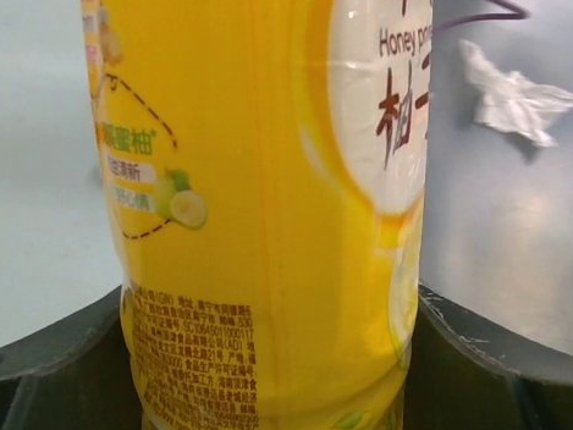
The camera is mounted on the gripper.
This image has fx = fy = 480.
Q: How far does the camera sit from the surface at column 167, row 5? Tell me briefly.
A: About 63 mm.
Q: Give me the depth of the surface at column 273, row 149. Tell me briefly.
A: It's 67 mm away.
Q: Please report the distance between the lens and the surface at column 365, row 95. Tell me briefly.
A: Roughly 69 mm.
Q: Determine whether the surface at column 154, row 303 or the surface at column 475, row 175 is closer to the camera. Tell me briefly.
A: Looks like the surface at column 154, row 303.
